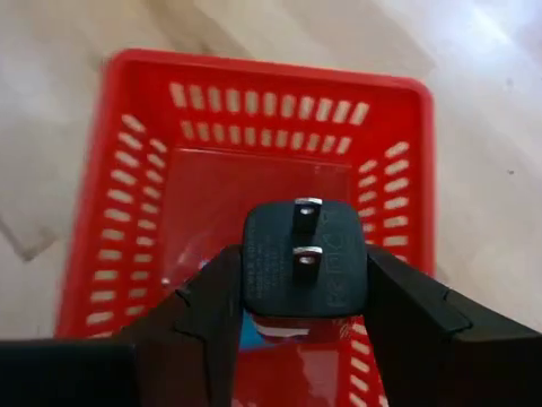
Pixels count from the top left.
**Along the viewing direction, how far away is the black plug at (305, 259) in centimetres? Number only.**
8.8

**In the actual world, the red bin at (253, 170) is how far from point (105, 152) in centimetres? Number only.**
7.2

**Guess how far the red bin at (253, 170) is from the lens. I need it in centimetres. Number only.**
17.6

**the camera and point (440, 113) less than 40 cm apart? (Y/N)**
Y

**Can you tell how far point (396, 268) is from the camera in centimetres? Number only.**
8.6

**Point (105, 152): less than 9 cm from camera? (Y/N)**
N

